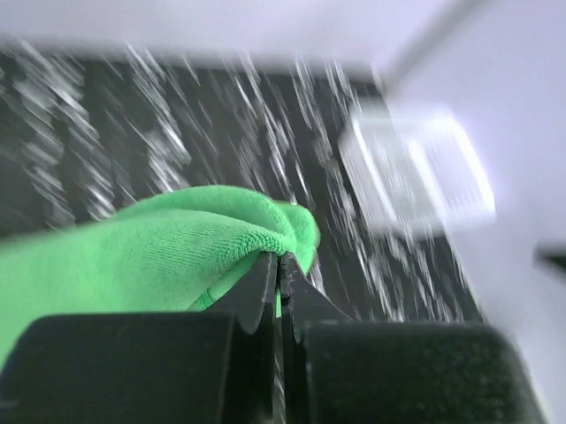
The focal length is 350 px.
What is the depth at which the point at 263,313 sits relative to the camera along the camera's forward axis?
8.1 cm

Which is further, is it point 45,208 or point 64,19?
point 64,19

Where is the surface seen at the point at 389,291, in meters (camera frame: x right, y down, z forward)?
(0.205, 0.149, 0.669)

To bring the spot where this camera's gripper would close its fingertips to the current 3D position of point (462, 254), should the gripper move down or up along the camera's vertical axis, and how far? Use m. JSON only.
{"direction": "down", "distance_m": 0.074}

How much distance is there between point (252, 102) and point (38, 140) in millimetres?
366

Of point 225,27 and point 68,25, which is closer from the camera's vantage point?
point 68,25

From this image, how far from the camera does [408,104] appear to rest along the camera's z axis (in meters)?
0.892

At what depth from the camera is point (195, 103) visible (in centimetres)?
62.1

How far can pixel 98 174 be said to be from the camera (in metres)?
0.503

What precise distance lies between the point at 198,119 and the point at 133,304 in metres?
0.500

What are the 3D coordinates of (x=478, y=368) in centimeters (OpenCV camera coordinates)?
(1.8, 1.4, 3.2)

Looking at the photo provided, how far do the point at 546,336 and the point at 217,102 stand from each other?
848mm

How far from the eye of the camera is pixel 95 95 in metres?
0.541

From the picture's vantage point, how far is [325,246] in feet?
2.099

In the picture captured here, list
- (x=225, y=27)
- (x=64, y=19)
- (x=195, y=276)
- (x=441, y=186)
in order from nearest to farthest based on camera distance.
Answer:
(x=195, y=276), (x=64, y=19), (x=225, y=27), (x=441, y=186)

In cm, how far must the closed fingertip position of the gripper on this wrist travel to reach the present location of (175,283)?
5.1

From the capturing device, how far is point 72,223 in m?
0.465

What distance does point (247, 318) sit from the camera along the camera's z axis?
0.249 feet

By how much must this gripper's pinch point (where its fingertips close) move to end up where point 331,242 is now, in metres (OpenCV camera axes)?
(0.090, 0.032, 0.499)

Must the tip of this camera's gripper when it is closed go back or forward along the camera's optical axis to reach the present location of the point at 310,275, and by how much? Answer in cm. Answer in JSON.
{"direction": "forward", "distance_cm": 45.2}

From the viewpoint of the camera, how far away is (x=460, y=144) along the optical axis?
0.811m

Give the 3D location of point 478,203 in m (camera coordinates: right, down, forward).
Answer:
(0.446, -0.027, 0.788)

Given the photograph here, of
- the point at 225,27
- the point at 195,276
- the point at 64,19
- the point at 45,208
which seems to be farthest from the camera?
the point at 225,27

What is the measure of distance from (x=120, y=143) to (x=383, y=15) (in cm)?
63.0

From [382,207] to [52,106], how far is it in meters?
0.565

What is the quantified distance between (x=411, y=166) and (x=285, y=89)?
0.356m

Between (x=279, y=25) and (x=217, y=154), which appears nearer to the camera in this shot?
(x=217, y=154)
